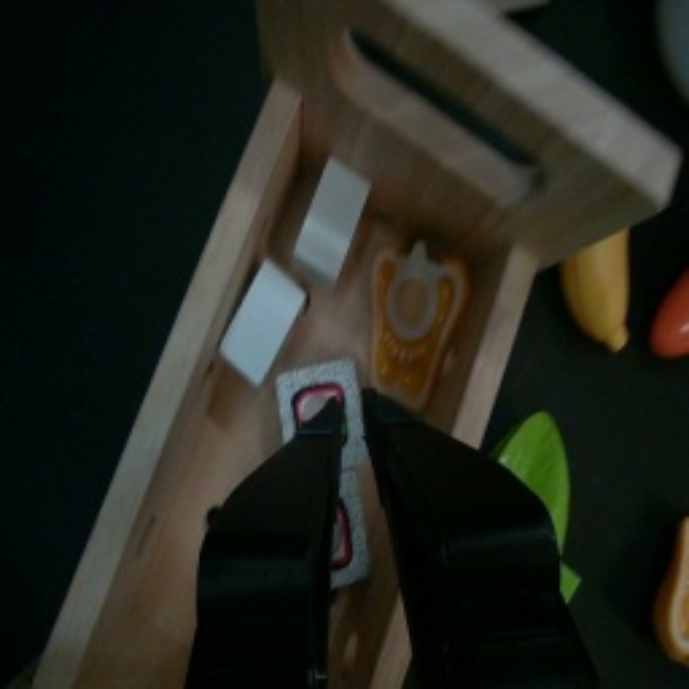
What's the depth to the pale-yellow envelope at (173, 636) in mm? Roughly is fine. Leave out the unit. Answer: not visible
is there a wooden tray here
(Y/N) Answer: Y
what is distance between point (60, 507) and point (596, 33)
Report lengths in mm. Roughly is fine. Leave out the unit. Answer: 350
